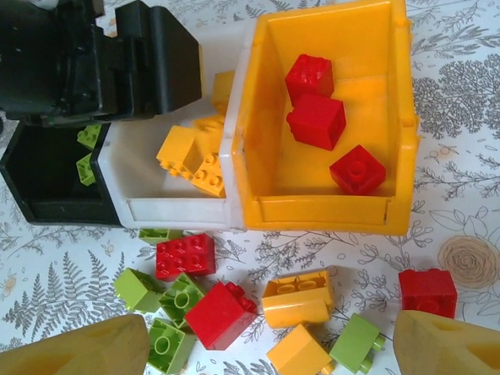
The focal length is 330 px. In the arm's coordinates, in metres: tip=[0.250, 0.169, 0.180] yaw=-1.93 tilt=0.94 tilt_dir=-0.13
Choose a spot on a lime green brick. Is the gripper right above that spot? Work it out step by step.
Lime green brick: at (361, 337)
Spot straight below the gripper: (334, 349)
Error right in the image ≈ 0.017 m
Error up in the image ≈ 0.005 m
Image right, in the arm's axes = (cos(yaw), sin(yaw)) = (cos(-1.93), sin(-1.93)) = (-0.352, -0.936)
Image up, in the arm's axes = (-sin(yaw), cos(yaw)) = (0.936, -0.352)
Move = error right × image right + error up × image up = 0.017 × (-0.352, -0.936) + 0.005 × (0.936, -0.352) = (-0.001, -0.018) m
New position = tip + move = (0.250, 0.169) + (-0.001, -0.018) = (0.249, 0.151) m
Length of the move = √((-0.001)² + (-0.018)²) = 0.018 m
Lined up (within 0.02 m)? 0.018 < 0.02, so yes
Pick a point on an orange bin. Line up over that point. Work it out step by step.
Orange bin: at (285, 172)
Spot straight below the gripper: (334, 349)
Error right in the image ≈ -0.031 m
Error up in the image ≈ 0.150 m
Image right, in the arm's axes = (cos(yaw), sin(yaw)) = (cos(-1.93), sin(-1.93)) = (-0.352, -0.936)
Image up, in the arm's axes = (-sin(yaw), cos(yaw)) = (0.936, -0.352)
Move = error right × image right + error up × image up = -0.031 × (-0.352, -0.936) + 0.150 × (0.936, -0.352) = (0.151, -0.024) m
New position = tip + move = (0.250, 0.169) + (0.151, -0.024) = (0.401, 0.145) m
Length of the move = √(0.151² + (-0.024)²) = 0.153 m
Already lined up (within 0.02 m)? 0.153 ≥ 0.02, so no
